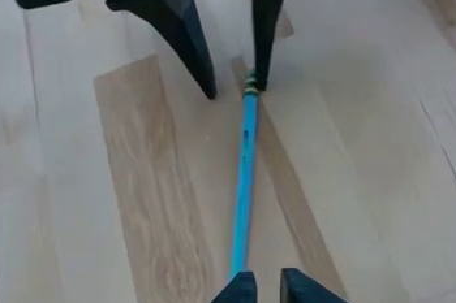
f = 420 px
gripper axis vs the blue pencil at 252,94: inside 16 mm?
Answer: no
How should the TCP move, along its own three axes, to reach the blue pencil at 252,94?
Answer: right: 5 mm, then up: 38 mm, then forward: 166 mm
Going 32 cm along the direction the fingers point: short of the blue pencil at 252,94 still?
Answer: no
